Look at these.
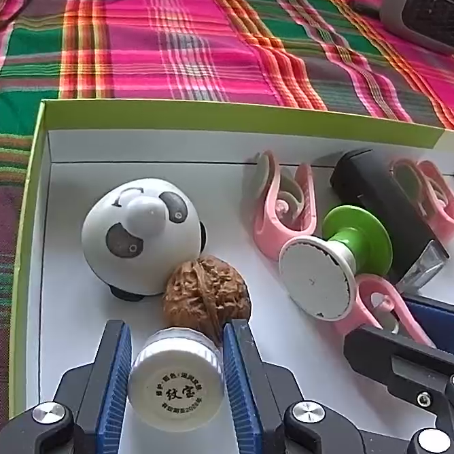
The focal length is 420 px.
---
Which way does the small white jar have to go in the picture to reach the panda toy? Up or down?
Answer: Up.
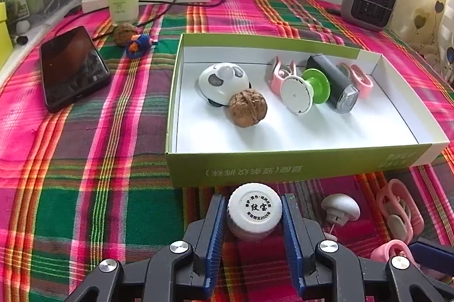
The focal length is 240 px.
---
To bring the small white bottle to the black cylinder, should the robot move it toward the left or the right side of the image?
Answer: Right.
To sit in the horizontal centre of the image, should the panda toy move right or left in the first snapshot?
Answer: Right.
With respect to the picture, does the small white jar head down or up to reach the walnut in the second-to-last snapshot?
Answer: Up.
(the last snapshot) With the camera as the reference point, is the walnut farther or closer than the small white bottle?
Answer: Farther.
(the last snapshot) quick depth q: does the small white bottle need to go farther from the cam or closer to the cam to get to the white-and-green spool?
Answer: Farther.
